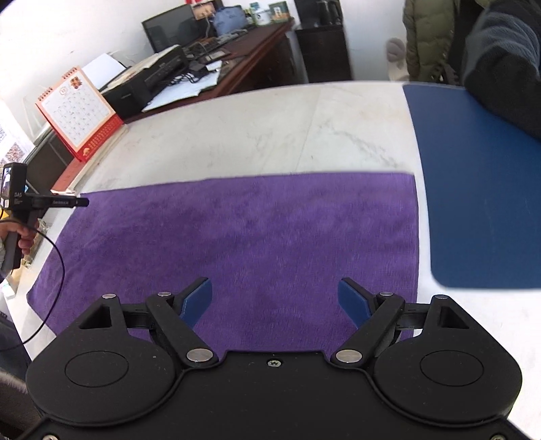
In this photo, of point column 138, row 249 and point column 309, row 412, the more distant one is point column 138, row 249.
Weighing point column 225, row 43 against point column 136, row 275 for camera distance, the nearer is point column 136, row 275.
The range from the camera to point column 231, row 296 is 23.2 centimetres.
